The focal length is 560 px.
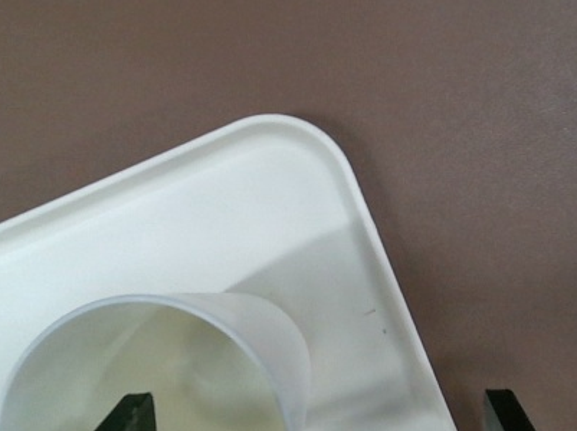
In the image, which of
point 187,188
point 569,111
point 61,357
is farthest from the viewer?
point 187,188

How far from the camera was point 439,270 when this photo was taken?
209mm

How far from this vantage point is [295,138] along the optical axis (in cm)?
21.6

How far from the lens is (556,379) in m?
0.199

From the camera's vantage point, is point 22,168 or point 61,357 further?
point 22,168

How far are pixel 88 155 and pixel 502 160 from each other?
16.7 cm

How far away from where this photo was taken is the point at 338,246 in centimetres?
21.4

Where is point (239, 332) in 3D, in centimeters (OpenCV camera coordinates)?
(-1.4, 3.5, 17.0)

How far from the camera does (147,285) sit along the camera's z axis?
23.2cm

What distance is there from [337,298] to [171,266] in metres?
0.067

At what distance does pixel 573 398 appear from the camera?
198 millimetres

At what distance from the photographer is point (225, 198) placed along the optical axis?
224 millimetres

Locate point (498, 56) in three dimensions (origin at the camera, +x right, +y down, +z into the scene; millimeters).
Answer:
(81, -62, 205)

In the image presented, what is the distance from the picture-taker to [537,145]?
7.94 inches

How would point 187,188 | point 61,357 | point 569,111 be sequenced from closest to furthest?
point 61,357 < point 569,111 < point 187,188

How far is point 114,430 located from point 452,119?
15.3 centimetres

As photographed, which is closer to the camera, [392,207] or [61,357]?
[61,357]

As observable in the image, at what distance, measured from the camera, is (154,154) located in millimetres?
234

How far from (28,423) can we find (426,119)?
0.165 m

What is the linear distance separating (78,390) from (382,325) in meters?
0.106

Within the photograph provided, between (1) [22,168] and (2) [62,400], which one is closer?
(2) [62,400]

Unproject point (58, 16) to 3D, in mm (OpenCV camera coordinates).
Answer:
(-96, -84, 244)

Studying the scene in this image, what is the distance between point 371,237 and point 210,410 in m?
0.091
